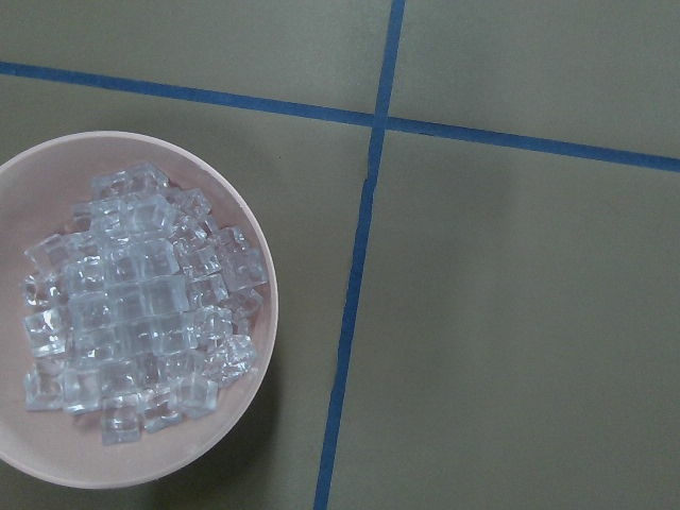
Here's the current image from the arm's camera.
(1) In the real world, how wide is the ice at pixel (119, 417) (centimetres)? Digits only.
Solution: 2.3
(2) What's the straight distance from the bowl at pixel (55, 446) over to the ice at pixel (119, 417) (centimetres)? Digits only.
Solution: 3.8
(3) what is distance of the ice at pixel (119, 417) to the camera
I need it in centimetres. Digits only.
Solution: 31.7
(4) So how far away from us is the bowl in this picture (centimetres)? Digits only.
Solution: 29.9
